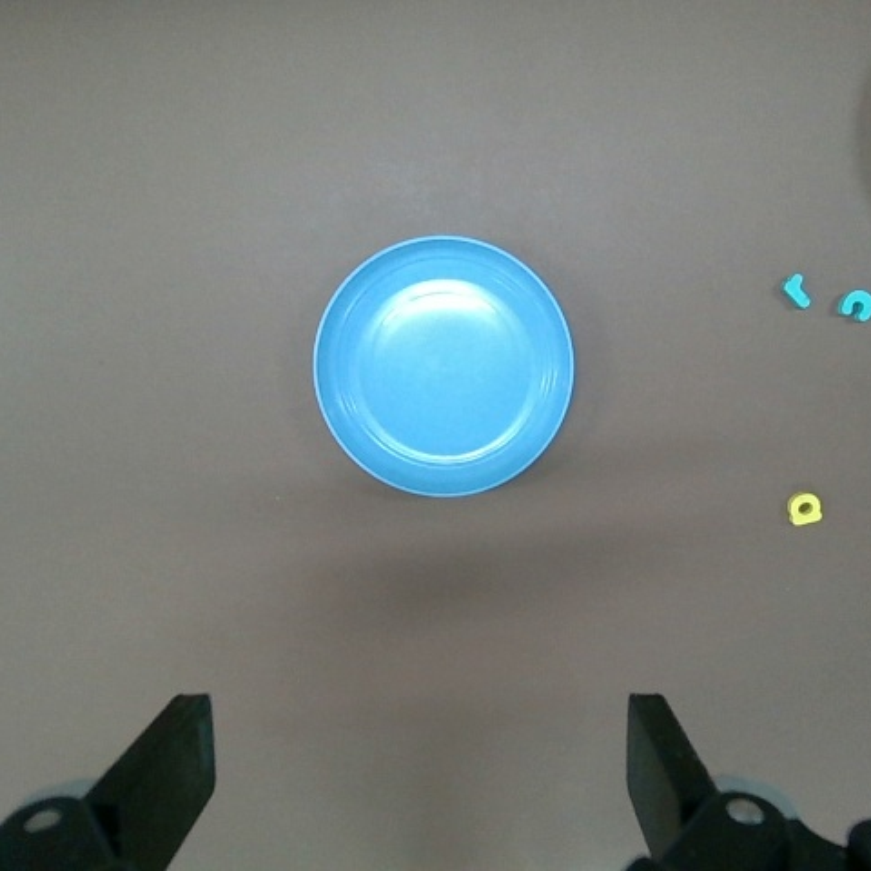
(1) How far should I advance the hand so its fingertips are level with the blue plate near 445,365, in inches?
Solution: 15.7
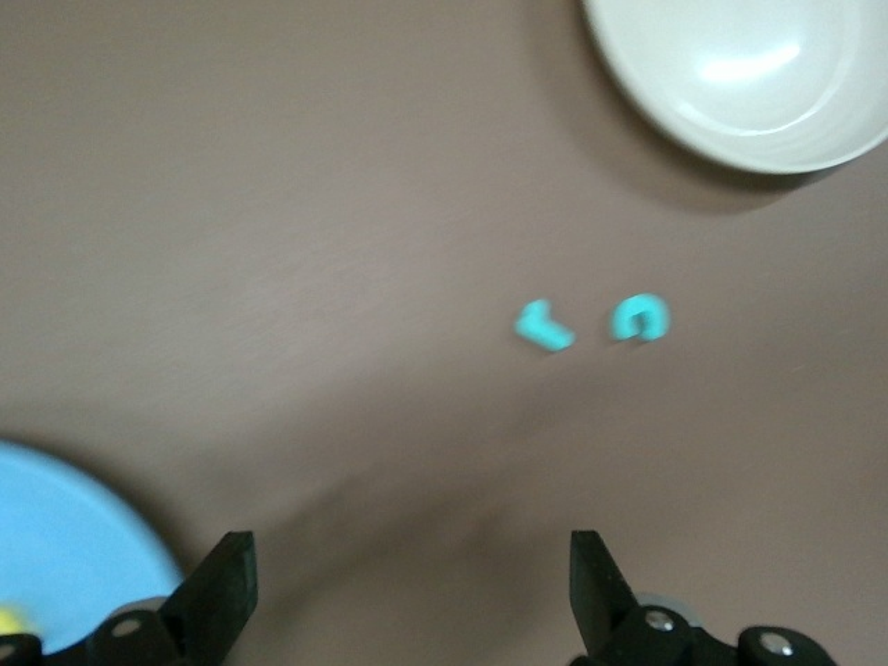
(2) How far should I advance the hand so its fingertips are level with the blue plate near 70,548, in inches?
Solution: 1.9
